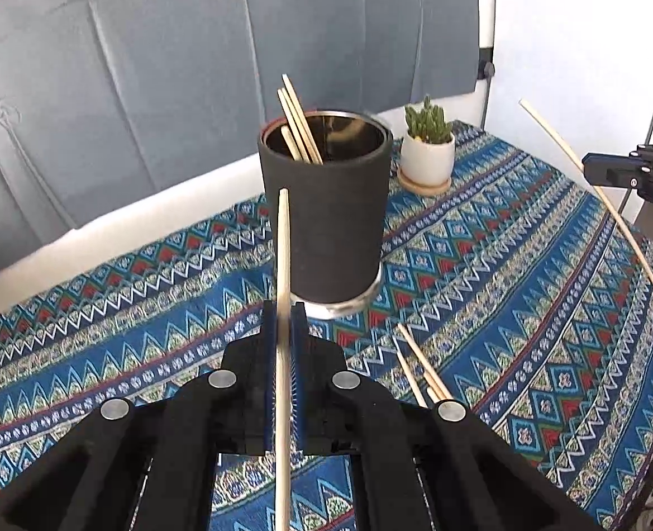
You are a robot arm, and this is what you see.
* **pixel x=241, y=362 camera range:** 9 centimeters
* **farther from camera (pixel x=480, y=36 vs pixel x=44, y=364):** Pixel x=480, y=36
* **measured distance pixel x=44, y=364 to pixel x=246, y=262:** 27 centimeters
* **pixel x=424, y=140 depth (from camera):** 43 centimeters
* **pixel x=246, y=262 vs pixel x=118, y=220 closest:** Pixel x=246, y=262
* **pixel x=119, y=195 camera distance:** 43 centimeters
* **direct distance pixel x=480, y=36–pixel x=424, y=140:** 51 centimeters
